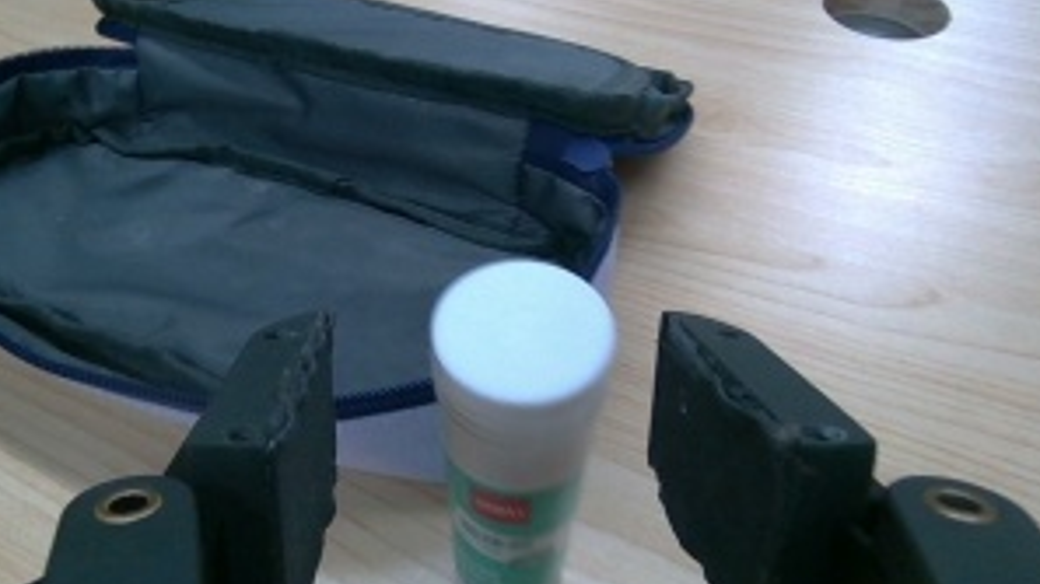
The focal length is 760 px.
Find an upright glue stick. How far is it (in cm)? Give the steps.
Pixel: (520, 431)
Edge pixels: (446, 442), (590, 442)
Size in the image = 590 − 446 = 144 px
Physical size ≈ 2.1 cm
Distance = focal length × physical size ÷ size in the image = 760 × 2.1 ÷ 144 = 11.1 cm
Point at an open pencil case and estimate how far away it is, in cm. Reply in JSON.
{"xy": [218, 236], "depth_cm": 24.6}
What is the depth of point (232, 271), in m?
0.23
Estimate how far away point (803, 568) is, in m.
0.07
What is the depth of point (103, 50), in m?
0.27
